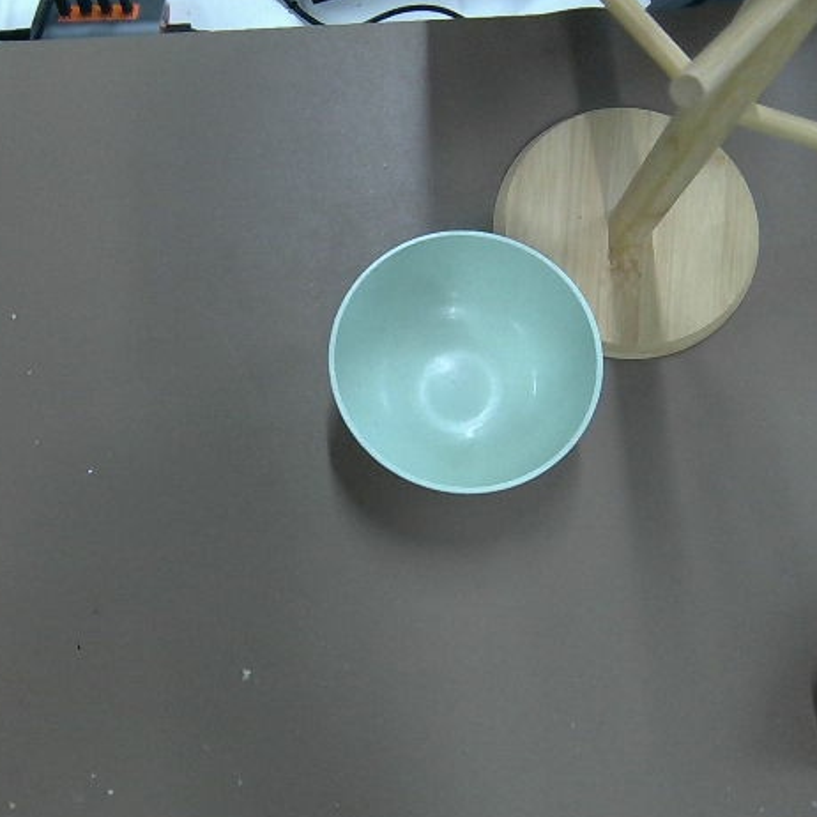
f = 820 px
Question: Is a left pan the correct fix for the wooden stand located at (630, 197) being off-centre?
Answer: no

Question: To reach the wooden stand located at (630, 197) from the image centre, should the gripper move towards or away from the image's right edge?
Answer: towards

